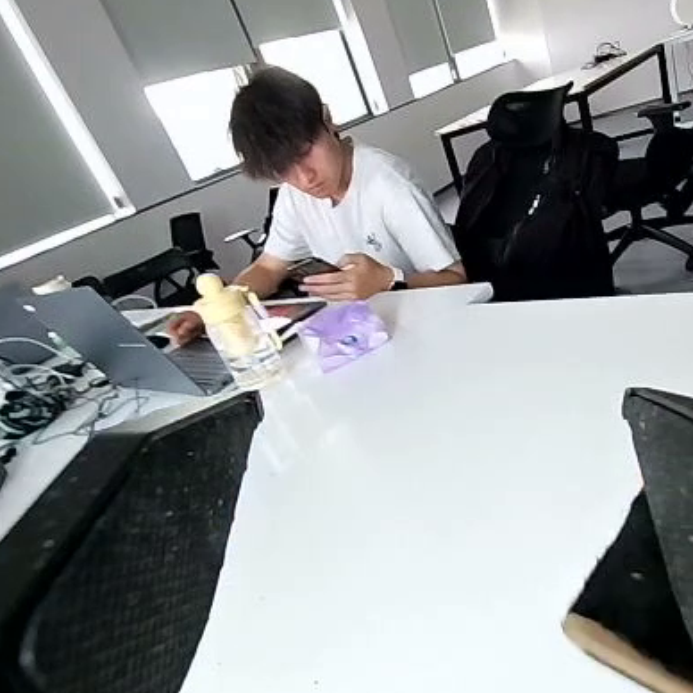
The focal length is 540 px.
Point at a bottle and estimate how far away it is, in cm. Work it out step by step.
Location: (233, 315)
Endpoints: (208, 273), (267, 381)
Size in pixels = sqrt((267 - 208)**2 + (381 - 273)**2) = 123 px
True size ~ 17.5 cm
Depth = focal length * true size / size in pixels = 540 * 17.5 / 123 = 76.8 cm
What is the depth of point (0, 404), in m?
0.973
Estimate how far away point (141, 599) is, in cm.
6.3
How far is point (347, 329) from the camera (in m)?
0.798
